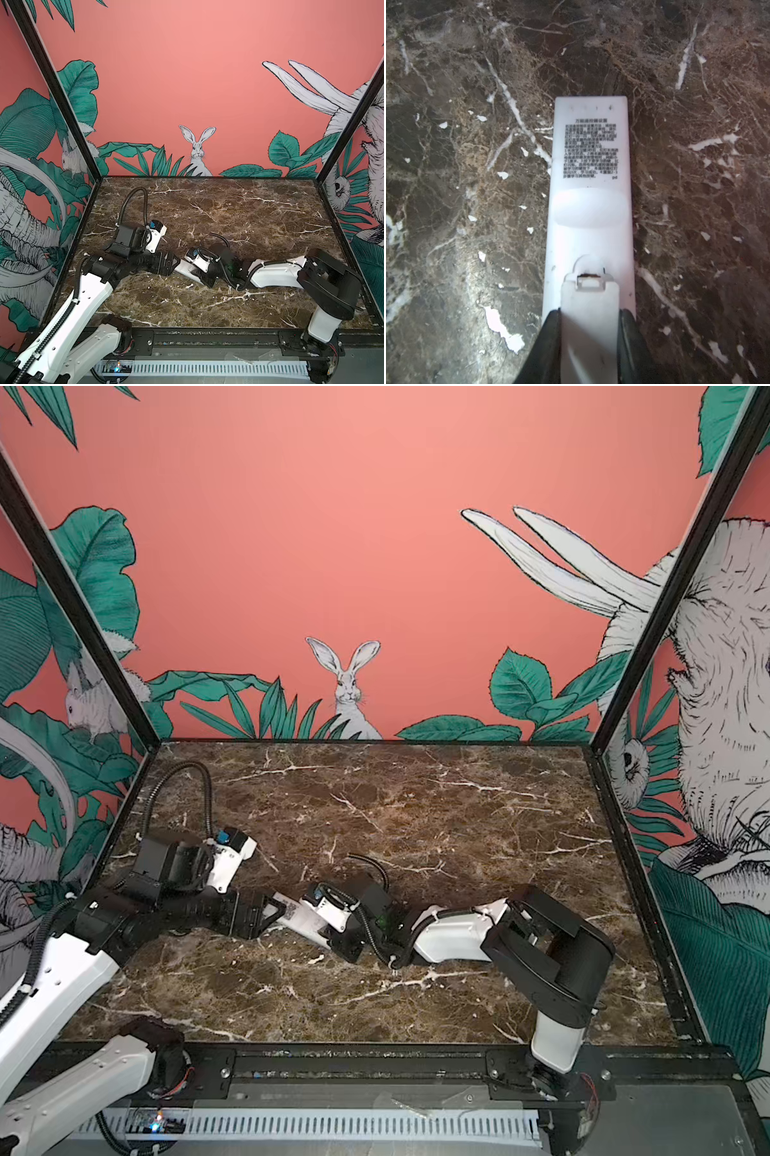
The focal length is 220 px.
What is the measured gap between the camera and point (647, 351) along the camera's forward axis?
0.07 m

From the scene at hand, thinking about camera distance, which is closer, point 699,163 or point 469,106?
point 699,163

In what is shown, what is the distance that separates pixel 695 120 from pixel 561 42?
141mm

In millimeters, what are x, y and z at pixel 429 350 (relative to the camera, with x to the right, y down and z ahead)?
(-84, 84, 123)

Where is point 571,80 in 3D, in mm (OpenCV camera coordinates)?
(-6, -91, 192)

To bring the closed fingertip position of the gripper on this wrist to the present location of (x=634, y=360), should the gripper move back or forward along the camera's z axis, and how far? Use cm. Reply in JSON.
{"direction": "back", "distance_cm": 3.0}

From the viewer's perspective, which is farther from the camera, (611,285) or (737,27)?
(737,27)

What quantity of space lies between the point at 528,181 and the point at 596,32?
0.16m

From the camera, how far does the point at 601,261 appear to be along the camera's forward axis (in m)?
0.12

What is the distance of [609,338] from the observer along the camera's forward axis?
0.301 feet

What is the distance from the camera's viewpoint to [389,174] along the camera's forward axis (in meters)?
0.17

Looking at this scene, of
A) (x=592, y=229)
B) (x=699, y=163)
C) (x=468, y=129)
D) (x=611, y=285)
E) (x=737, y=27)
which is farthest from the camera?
(x=737, y=27)

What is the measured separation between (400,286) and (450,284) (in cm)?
3.1

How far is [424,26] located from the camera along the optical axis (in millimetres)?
230

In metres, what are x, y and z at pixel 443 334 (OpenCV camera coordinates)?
(-0.078, 0.077, 0.126)

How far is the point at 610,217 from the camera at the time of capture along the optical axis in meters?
0.12

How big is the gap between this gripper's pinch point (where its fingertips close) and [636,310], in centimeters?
4.5

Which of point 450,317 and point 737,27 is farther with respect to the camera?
point 737,27

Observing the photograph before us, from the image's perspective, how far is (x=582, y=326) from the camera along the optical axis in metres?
0.09

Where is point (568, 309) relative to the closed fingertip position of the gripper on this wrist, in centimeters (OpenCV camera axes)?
(-0.7, -0.5, 0.0)

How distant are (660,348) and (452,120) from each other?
8.37 inches

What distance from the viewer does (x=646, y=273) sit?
0.427 feet

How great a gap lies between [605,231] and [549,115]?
0.11 meters

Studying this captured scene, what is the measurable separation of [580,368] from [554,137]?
11.9cm

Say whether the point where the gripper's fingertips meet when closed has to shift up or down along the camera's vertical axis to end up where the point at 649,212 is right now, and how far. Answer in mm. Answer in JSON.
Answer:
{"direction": "up", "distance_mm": 39}

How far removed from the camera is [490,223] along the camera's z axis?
0.15m

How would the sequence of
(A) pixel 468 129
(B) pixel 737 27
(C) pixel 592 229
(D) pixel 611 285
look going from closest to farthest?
1. (D) pixel 611 285
2. (C) pixel 592 229
3. (A) pixel 468 129
4. (B) pixel 737 27
